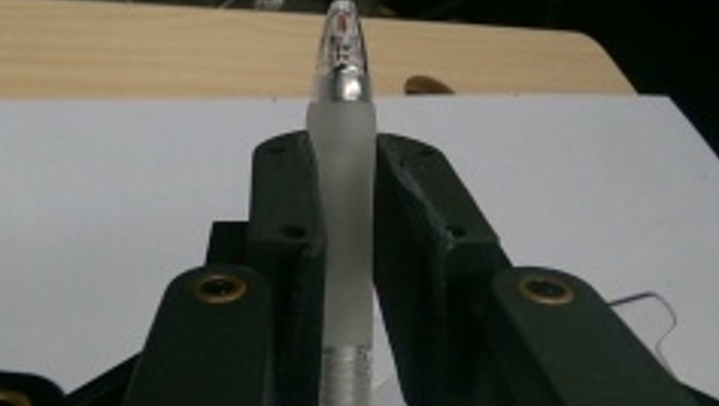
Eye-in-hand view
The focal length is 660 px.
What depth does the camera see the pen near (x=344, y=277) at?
0.101 m
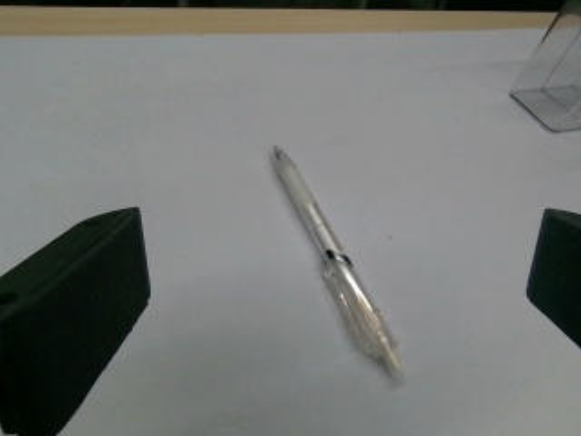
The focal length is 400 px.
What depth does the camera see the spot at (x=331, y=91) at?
0.310 m
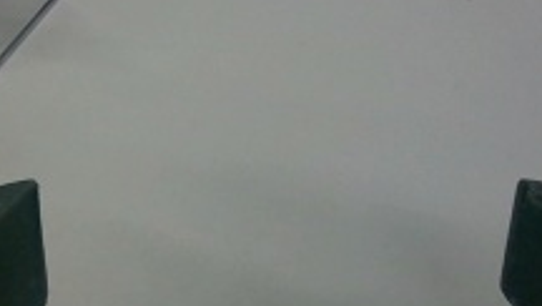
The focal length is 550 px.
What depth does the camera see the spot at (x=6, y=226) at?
0.078 m
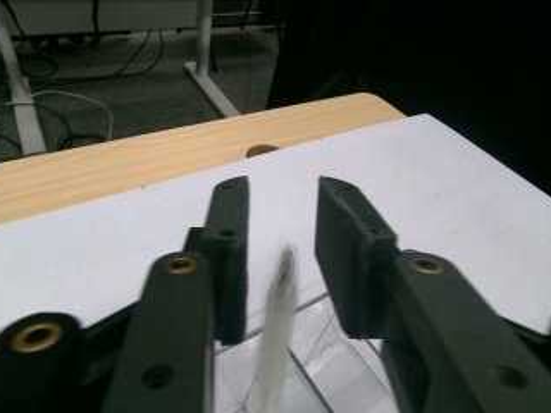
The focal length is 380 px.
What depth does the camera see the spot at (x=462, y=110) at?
0.938 m
